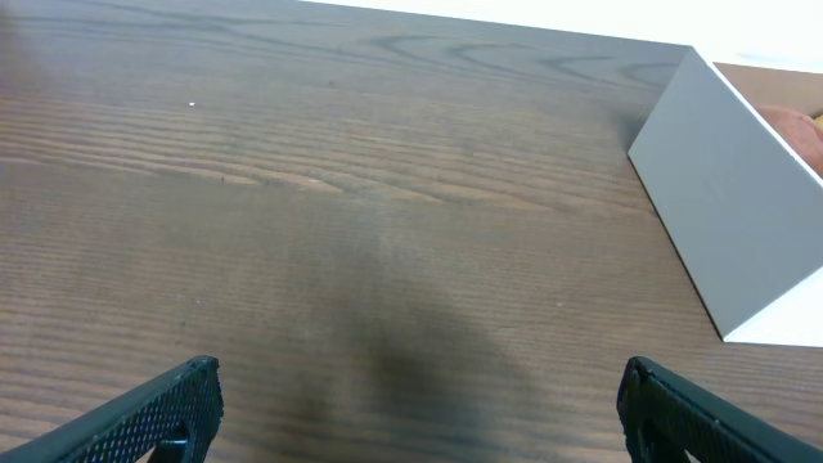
**Question:** So is the brown plush toy @ [799, 129] left of the fingers, or right of them? Reply in plain English.
**Answer:** I'm going with right.

**Question:** How much further along its pointing direction must the tool tip go to reach the level of the brown plush toy @ [799, 129]? No need to be exact. Reply in plain English.
**Answer:** 7 inches from the fingertips.

